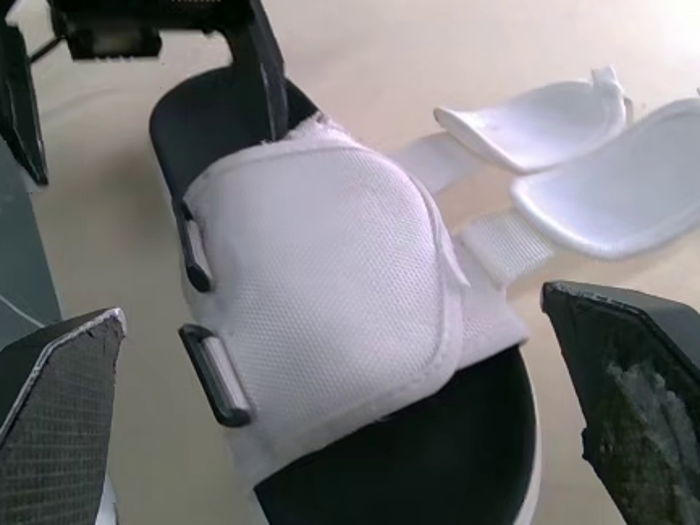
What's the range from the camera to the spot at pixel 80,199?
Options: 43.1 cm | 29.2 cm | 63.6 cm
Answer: 29.2 cm
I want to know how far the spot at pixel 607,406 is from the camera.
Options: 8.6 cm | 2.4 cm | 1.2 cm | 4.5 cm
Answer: 8.6 cm
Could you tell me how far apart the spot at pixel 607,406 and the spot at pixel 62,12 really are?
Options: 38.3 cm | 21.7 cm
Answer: 21.7 cm
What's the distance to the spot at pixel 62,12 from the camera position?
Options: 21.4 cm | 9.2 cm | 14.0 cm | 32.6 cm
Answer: 21.4 cm
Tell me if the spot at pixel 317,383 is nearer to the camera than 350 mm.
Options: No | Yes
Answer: Yes
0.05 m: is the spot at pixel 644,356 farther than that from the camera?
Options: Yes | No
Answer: Yes
